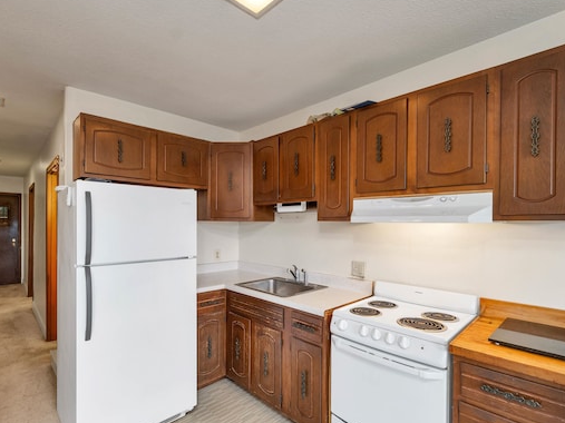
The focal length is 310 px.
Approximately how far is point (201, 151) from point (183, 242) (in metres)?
1.03

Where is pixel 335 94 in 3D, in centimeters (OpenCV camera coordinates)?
(44, -98, 266)

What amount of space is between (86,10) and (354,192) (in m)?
1.86

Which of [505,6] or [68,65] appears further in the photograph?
[68,65]

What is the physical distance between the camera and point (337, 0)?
5.08 ft

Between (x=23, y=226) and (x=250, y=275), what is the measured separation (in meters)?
6.46

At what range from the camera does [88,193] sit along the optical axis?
1.81m

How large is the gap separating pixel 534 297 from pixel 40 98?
12.5 feet

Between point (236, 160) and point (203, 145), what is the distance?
0.35m

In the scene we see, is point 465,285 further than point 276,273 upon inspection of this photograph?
No

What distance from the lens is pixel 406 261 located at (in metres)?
2.26

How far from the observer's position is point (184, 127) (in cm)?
316

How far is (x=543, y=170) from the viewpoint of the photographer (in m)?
1.55

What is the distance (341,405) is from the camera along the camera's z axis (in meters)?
1.87

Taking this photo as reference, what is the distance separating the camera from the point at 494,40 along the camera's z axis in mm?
1915

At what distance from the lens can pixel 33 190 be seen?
190 inches

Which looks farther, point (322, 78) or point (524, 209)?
point (322, 78)

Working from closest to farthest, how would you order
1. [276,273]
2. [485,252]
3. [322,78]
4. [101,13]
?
1. [101,13]
2. [485,252]
3. [322,78]
4. [276,273]

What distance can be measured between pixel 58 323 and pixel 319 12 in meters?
2.66

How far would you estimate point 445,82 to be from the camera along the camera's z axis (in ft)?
6.06

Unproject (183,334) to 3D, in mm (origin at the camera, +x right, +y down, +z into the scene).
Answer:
(-752, 928, 2256)

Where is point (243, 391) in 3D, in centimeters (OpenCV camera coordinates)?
(-35, 157, 263)

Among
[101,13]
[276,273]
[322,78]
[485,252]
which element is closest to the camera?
[101,13]
